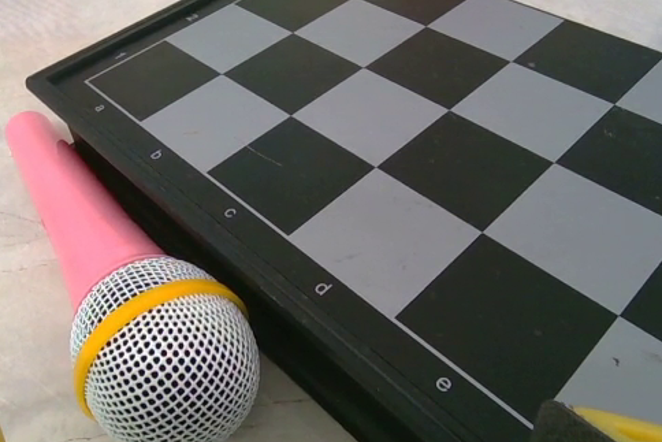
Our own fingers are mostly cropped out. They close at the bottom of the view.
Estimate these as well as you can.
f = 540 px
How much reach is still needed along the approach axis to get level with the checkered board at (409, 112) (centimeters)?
12.4 centimeters
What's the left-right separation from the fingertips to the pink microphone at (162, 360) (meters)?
Left: 0.027 meters
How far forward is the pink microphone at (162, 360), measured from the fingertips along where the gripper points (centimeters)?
3.6 centimeters
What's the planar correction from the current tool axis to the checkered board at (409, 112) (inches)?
Right: 2.0 inches, up: 1.1 inches
